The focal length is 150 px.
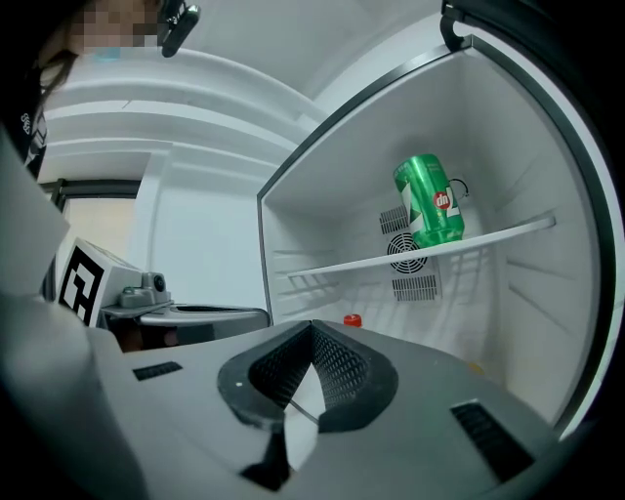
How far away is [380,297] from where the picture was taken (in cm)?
31.2

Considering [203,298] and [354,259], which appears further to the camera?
[203,298]

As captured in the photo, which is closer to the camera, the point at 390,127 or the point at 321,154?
the point at 390,127

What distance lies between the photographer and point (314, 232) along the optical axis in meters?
0.351

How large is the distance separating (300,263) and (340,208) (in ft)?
0.528

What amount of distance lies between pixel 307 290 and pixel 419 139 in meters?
0.322

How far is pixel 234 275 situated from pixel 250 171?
2.328ft

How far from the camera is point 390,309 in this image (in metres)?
0.294

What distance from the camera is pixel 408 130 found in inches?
5.23

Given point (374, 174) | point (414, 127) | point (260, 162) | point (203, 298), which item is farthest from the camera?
point (260, 162)

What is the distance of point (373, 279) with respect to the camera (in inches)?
12.88

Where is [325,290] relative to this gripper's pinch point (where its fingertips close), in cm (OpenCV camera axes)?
(3.7, 4.2, 23.1)

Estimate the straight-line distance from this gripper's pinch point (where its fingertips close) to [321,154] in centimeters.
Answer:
19.8

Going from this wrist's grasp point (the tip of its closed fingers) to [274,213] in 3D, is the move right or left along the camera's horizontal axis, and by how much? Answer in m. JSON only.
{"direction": "left", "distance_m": 0.070}

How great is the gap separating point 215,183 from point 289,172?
2.666 feet

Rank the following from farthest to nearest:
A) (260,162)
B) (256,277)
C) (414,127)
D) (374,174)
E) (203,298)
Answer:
(260,162), (256,277), (203,298), (374,174), (414,127)

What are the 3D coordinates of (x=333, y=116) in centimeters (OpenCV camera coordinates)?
(2.4, -15.9, 13.9)

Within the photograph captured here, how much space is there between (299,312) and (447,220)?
0.913ft

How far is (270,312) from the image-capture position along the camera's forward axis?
25.8 centimetres

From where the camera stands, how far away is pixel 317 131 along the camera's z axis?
15.9 centimetres

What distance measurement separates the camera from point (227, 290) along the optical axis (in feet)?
2.229

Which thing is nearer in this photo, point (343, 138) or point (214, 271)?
point (343, 138)

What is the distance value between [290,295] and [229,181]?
0.880m

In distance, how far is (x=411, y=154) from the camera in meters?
0.174

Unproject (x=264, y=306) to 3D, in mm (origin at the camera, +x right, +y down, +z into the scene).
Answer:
(-277, 319, 786)

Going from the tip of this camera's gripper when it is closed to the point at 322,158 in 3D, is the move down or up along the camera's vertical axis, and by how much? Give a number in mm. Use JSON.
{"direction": "up", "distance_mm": 181}

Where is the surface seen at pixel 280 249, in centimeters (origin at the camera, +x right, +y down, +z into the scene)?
(-6.3, -0.1, 28.2)
